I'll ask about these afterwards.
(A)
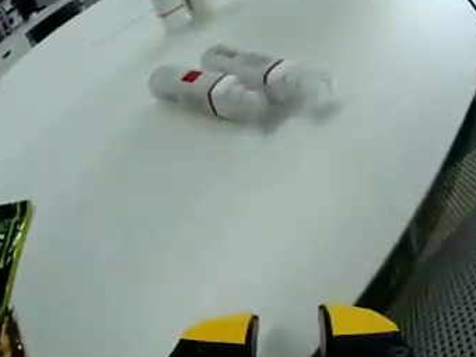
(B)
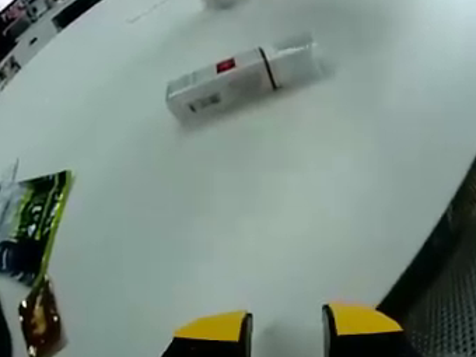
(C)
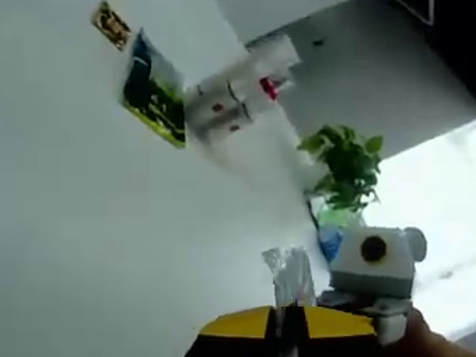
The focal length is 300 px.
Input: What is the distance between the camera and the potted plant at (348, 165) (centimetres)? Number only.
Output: 109
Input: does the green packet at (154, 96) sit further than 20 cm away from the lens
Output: yes
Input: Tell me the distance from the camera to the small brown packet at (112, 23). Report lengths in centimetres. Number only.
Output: 32
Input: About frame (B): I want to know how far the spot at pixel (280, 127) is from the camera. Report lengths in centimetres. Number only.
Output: 20
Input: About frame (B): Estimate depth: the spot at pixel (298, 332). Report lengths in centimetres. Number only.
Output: 12
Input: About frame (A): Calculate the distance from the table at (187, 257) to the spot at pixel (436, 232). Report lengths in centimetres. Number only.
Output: 14
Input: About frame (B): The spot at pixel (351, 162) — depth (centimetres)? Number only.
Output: 16
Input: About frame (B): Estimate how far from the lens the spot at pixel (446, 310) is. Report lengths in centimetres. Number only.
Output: 10
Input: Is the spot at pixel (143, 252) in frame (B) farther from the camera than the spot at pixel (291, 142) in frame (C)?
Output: no
